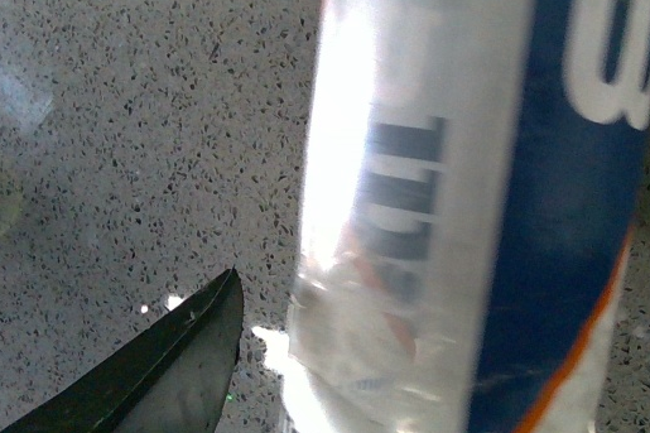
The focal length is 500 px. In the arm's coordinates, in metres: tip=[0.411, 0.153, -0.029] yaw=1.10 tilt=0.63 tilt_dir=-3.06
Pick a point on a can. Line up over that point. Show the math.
Can: pixel (490, 155)
Where the gripper would land: (441, 286)
Offset right in the picture: about 0.014 m
Offset up in the picture: about 0.025 m
Picture right, in the arm's axes = (cos(yaw), sin(yaw)) = (cos(1.10), sin(1.10)) = (0.454, 0.891)
Picture up, in the arm's axes = (-sin(yaw), cos(yaw)) = (-0.891, 0.454)
Move = offset right * picture right + offset up * picture up = 0.014 * (0.454, 0.891) + 0.025 * (-0.891, 0.454) = (-0.016, 0.024) m
Goal = tip + move = (0.411, 0.153) + (-0.016, 0.024) = (0.395, 0.177) m
Length of the move = sqrt((-0.016)^2 + 0.024^2) = 0.029 m
Lined up to begin with (within 0.02 m)? 0.029 >= 0.02, so no
